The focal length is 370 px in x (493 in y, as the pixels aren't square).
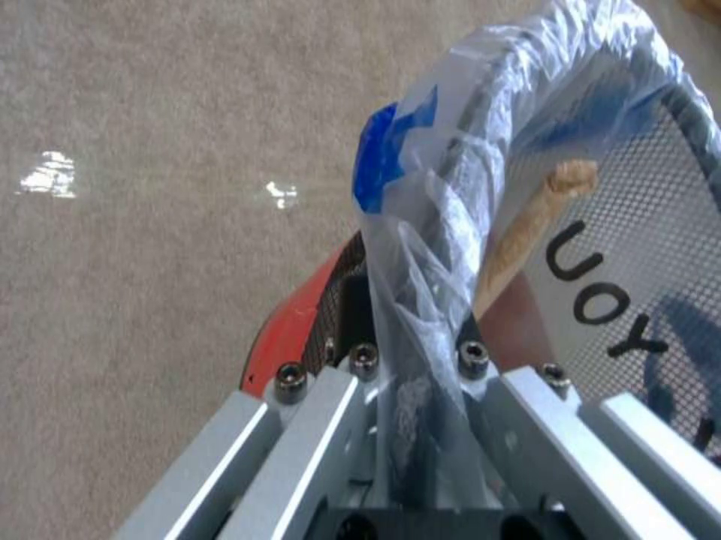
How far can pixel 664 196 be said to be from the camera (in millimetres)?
166

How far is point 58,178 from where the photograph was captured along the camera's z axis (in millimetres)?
410

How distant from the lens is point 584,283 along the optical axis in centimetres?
20.4

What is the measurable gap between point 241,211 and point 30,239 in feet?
0.716

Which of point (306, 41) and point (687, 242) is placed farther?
point (306, 41)

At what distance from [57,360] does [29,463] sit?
0.233 ft

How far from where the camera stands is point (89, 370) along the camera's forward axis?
0.371 metres

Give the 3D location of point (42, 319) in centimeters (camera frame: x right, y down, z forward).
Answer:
(-32.0, 3.8, 36.7)

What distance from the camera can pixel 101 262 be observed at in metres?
0.404

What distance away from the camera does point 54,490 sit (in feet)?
1.099

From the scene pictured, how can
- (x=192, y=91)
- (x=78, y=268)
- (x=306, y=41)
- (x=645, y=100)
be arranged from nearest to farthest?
(x=645, y=100), (x=78, y=268), (x=192, y=91), (x=306, y=41)

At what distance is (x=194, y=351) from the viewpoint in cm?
41.7

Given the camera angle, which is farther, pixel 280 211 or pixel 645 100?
pixel 280 211

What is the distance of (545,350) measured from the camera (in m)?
0.228

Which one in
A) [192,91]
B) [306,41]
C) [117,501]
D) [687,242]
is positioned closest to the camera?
[687,242]

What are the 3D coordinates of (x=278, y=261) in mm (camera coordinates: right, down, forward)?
(-109, -7, 491)

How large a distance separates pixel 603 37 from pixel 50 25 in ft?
1.964

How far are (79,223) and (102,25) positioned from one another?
0.220 meters

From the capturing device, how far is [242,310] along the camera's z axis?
0.454 m

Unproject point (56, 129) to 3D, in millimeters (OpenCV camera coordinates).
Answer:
(-352, -121, 423)

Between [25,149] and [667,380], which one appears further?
[25,149]

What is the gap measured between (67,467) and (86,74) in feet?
1.142

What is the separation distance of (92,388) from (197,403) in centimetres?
10.0
